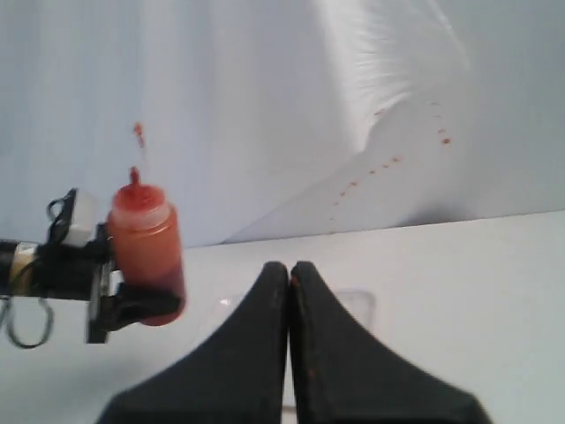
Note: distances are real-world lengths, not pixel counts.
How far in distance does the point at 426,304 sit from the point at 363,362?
0.540 meters

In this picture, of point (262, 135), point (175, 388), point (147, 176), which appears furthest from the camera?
point (147, 176)

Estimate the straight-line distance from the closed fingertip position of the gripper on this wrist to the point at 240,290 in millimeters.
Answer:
629

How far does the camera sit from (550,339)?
18.13 inches

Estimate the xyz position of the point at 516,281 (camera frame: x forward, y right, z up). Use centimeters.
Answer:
(55.4, 29.5, -11.0)

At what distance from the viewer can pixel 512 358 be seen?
455mm

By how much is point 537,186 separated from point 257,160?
1.452 ft

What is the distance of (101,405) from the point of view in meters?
0.579

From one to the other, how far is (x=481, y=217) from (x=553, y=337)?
27.4cm

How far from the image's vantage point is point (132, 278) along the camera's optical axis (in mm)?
423

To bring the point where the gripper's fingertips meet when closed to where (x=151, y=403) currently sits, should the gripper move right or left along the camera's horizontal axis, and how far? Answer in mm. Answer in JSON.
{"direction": "left", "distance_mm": 17}

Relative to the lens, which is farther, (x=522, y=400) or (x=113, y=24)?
(x=113, y=24)

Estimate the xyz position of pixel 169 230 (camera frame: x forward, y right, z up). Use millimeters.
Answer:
(414, -107, -34)

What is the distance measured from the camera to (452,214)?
72.2cm

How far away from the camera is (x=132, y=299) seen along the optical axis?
42.2 cm

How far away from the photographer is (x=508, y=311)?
1.682 ft

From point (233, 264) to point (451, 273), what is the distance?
1.287 feet

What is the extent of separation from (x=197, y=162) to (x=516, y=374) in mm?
591

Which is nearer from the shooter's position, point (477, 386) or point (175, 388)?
point (175, 388)

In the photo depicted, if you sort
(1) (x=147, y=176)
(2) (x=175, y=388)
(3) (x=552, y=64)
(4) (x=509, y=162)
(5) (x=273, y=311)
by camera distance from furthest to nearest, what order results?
(1) (x=147, y=176), (4) (x=509, y=162), (3) (x=552, y=64), (5) (x=273, y=311), (2) (x=175, y=388)

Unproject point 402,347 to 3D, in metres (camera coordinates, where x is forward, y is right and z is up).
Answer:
(0.512, 0.140, -0.180)

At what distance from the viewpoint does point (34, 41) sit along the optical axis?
2.450 ft

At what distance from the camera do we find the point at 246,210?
84.2 cm

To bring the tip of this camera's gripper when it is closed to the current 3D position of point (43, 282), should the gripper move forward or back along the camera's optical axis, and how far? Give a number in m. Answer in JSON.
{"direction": "forward", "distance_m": 0.289}

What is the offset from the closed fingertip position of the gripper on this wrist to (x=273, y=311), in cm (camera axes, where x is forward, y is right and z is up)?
(-3.2, -0.3, 1.0)

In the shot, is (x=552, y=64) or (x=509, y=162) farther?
(x=509, y=162)

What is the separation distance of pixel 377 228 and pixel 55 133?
0.645m
